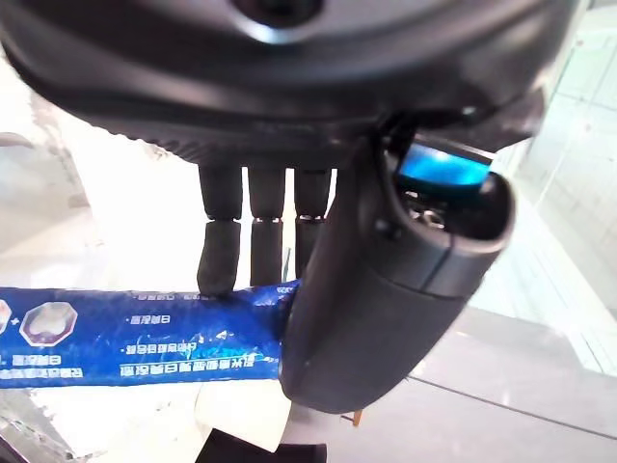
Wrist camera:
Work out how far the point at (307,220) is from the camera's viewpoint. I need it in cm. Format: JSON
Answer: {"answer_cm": 14.9}
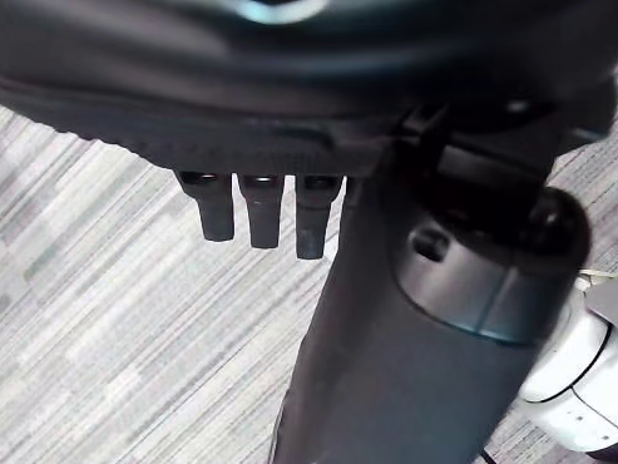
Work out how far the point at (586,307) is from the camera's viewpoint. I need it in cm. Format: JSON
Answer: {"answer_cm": 21.2}
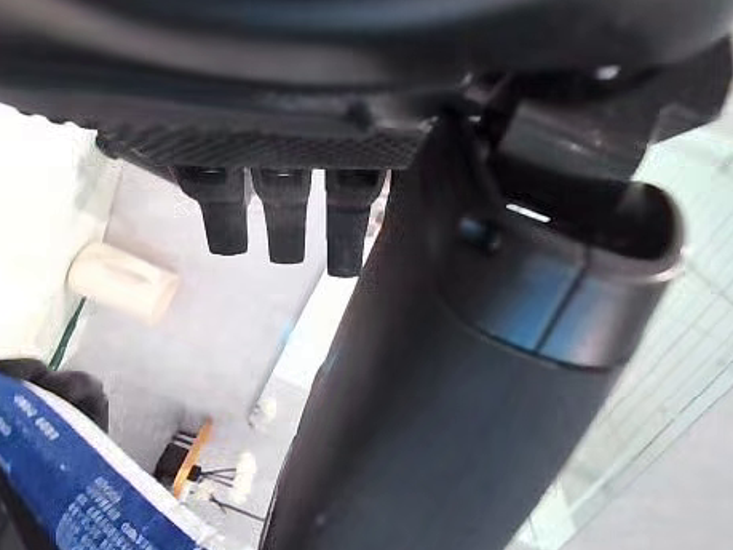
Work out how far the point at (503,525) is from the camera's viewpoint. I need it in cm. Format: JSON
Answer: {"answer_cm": 6.0}
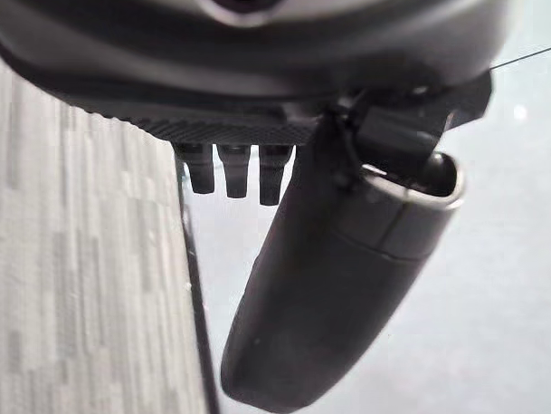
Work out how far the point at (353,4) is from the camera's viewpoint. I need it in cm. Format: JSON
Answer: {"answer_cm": 4.5}
